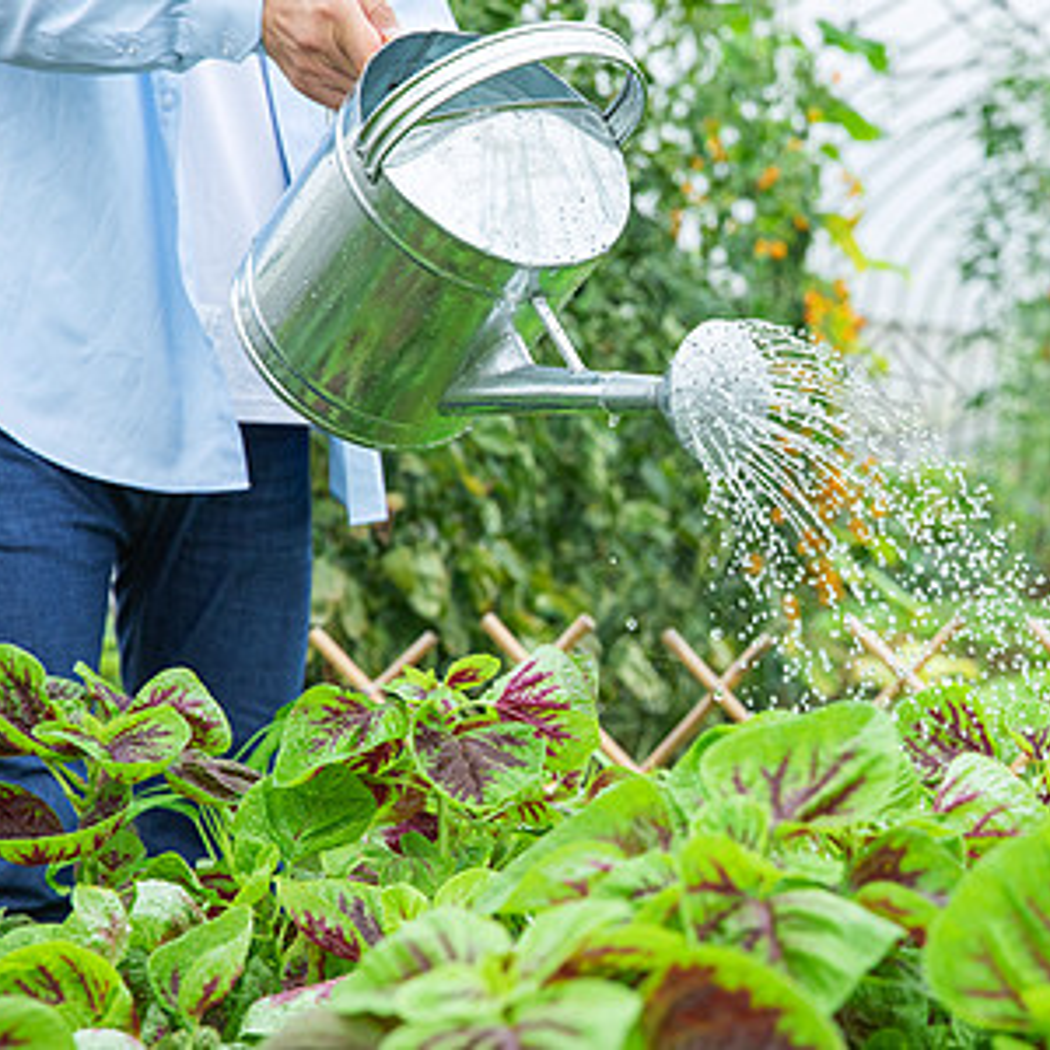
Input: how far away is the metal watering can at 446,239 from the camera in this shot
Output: 1536 mm
